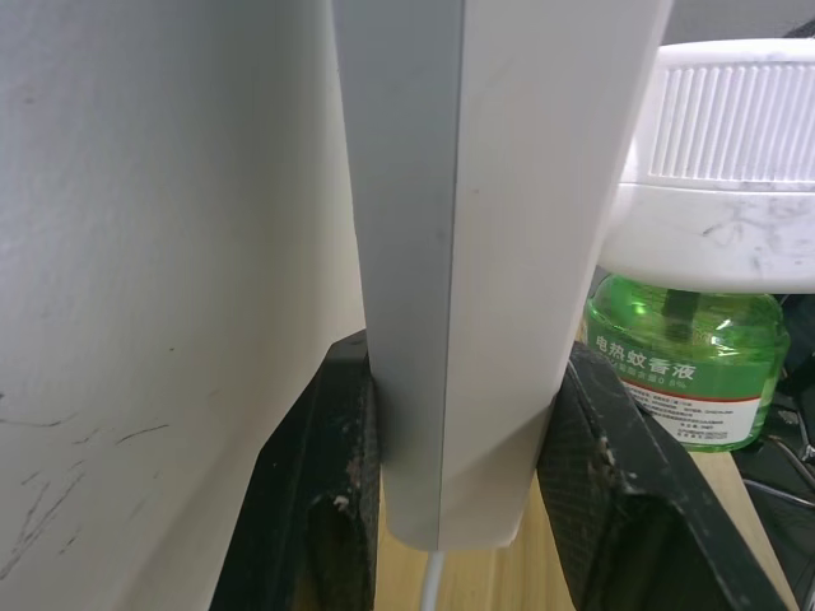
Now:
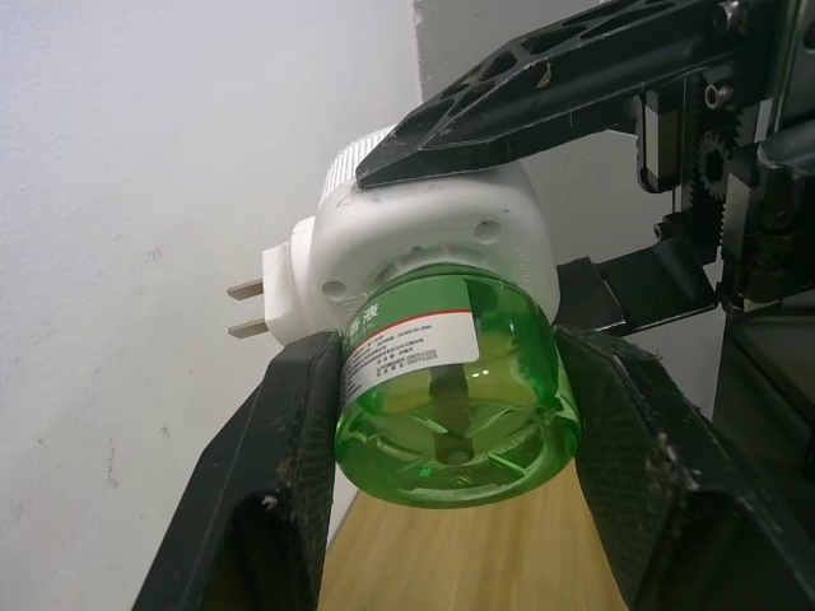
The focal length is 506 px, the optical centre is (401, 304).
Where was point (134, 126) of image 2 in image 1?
out of view
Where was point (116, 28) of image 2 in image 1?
out of view
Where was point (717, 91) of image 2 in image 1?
out of view
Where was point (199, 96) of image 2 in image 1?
out of view
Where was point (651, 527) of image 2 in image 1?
on the gripper
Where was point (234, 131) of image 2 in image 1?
out of view
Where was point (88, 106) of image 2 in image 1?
out of view
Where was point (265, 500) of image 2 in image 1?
on the gripper
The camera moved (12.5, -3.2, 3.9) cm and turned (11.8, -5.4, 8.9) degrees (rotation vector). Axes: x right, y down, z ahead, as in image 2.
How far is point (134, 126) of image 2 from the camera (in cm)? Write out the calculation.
In image 1: out of view, so can't triangulate
Depth ≈ 20.7 cm
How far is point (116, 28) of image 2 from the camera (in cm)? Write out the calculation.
In image 1: out of view, so can't triangulate
Depth ≈ 20.2 cm
